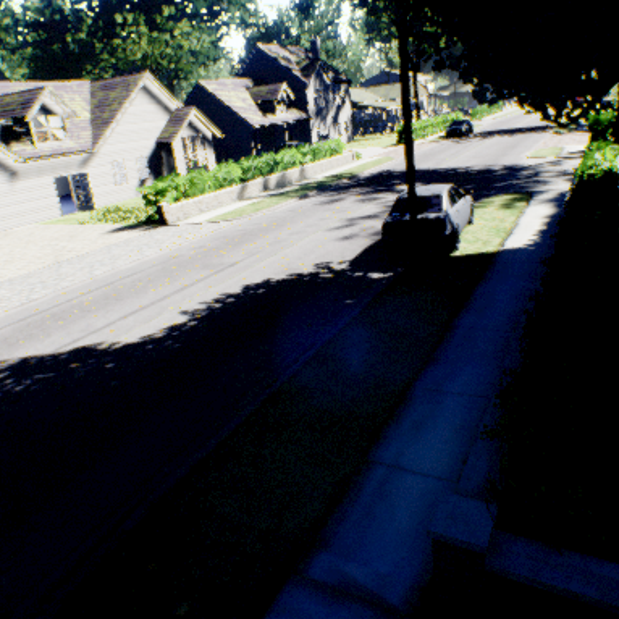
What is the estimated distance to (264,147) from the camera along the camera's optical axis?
162 feet

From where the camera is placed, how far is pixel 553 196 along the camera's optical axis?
18990 millimetres

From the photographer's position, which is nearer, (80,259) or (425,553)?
(425,553)

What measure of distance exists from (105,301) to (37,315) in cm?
162

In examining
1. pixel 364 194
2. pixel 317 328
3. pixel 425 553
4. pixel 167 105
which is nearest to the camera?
pixel 425 553

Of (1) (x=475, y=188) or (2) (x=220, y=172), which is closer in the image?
(1) (x=475, y=188)

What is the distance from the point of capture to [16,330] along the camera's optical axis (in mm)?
12291

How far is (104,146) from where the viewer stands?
30842 mm

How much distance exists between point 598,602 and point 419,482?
2.35 meters

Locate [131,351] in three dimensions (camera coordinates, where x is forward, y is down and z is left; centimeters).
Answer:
(1043, 79, 352)

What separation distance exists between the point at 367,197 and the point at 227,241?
8157mm

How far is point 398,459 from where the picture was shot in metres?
6.38

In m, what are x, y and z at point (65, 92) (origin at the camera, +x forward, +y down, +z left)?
(32.57, -14.19, 15.93)

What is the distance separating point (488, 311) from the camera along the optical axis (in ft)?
32.9

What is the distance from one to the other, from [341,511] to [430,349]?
3.82 m

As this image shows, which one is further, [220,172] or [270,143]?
[270,143]

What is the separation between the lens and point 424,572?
4.93 meters

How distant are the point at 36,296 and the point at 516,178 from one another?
67.3 feet

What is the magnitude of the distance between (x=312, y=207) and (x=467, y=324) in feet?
47.4

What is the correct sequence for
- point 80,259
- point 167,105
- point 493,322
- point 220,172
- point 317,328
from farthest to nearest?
1. point 167,105
2. point 220,172
3. point 80,259
4. point 317,328
5. point 493,322

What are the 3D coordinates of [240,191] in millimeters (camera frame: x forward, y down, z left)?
(26737, -6268, 3635)

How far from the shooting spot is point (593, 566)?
3.90 m

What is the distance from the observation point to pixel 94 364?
10.1m
